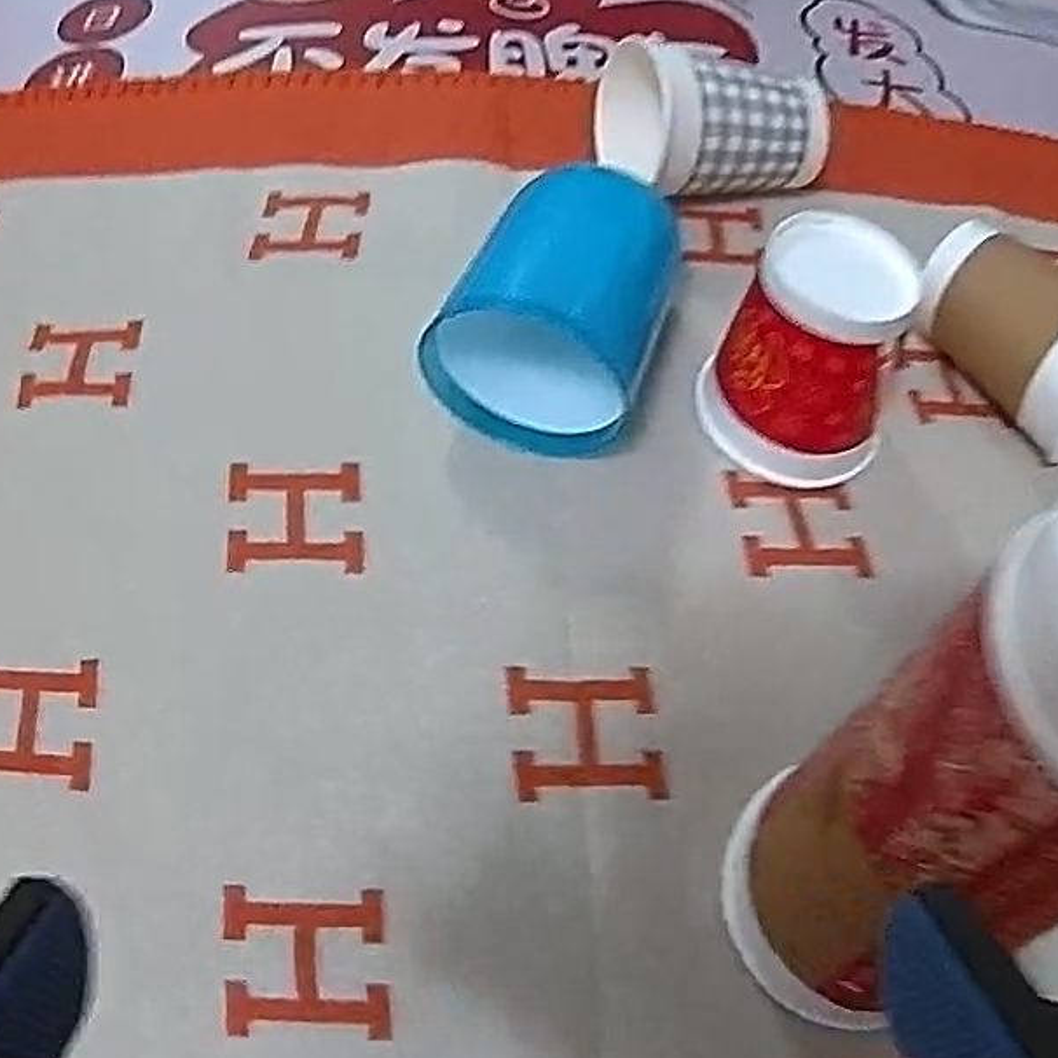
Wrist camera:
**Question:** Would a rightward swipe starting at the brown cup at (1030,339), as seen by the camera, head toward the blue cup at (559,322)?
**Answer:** No

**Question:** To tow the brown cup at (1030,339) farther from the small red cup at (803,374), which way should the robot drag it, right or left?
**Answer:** Right

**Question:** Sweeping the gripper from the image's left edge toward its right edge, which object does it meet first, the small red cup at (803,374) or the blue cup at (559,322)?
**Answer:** The blue cup

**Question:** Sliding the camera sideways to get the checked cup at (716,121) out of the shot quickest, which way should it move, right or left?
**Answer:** Left

